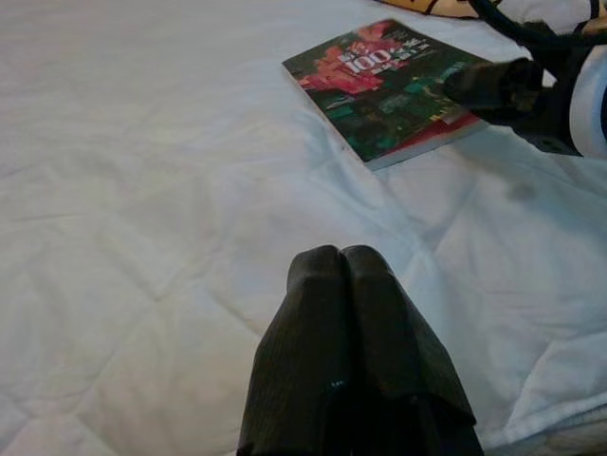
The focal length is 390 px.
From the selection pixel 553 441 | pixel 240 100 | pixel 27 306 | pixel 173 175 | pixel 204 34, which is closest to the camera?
pixel 553 441

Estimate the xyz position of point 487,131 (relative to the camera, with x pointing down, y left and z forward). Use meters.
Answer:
(-0.079, -0.148, 0.314)

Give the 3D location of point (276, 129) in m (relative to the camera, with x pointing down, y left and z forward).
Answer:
(-0.090, 0.030, 0.353)

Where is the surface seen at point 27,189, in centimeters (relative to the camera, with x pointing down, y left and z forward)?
(-3.5, 26.6, 35.6)

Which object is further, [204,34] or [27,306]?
[204,34]

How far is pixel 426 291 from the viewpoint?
0.25 m

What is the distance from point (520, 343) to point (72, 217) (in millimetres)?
355

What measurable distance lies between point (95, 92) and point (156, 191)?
226 millimetres

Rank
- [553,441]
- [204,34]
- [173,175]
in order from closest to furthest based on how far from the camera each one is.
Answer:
[553,441] < [173,175] < [204,34]

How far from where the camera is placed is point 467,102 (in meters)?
0.27

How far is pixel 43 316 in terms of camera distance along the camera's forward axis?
269 mm

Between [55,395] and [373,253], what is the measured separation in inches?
10.15

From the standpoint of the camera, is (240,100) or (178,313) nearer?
(178,313)

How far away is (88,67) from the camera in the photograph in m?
0.50

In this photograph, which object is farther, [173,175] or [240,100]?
[240,100]

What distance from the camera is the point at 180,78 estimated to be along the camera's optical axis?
447mm

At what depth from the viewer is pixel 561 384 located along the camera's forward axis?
234mm

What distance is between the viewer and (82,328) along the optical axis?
0.26 meters

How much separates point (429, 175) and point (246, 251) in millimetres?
153

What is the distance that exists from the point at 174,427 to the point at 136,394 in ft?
0.11

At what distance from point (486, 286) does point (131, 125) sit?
36.9 cm

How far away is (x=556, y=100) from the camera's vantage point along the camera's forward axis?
8.07 inches

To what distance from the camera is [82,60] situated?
0.52 m
